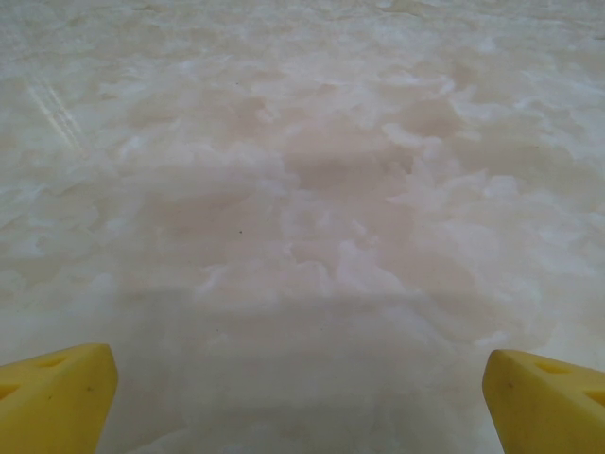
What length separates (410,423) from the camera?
13.0 cm

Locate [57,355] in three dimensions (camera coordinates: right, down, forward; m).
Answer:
(-0.055, 0.029, 0.085)

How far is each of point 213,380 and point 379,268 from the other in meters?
0.083

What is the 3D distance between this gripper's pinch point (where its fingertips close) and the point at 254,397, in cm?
5.2

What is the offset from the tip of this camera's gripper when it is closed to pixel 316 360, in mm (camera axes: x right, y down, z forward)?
(7, 16, 49)

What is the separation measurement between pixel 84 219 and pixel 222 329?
0.095 m

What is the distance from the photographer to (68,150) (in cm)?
21.5

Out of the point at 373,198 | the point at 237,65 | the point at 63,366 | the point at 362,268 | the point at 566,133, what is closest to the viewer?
the point at 63,366

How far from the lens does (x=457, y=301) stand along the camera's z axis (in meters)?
0.156

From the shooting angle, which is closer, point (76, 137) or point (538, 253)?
point (538, 253)

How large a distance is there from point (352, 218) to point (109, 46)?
240 millimetres

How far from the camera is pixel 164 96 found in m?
0.244

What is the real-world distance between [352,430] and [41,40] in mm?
351

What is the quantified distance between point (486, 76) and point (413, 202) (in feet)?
0.426

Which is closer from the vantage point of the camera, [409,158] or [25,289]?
[25,289]

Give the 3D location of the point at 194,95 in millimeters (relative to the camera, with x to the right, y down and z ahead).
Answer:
(-67, -89, 244)

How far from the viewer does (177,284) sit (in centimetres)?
16.4

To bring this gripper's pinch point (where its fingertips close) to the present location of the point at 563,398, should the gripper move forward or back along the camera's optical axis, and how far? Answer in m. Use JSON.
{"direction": "back", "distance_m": 0.026}

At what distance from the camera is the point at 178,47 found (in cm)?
27.8

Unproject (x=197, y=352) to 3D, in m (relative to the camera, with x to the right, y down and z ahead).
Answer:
(-0.039, 0.048, 0.146)

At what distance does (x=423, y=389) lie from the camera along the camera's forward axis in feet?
0.447

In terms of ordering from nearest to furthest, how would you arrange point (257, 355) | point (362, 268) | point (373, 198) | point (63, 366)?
point (63, 366) < point (257, 355) < point (362, 268) < point (373, 198)

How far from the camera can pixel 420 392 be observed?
136 mm

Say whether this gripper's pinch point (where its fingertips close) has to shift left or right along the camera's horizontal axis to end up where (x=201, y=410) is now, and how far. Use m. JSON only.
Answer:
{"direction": "left", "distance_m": 0.035}

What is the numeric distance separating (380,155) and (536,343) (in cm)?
11.6

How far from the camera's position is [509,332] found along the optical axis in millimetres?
148
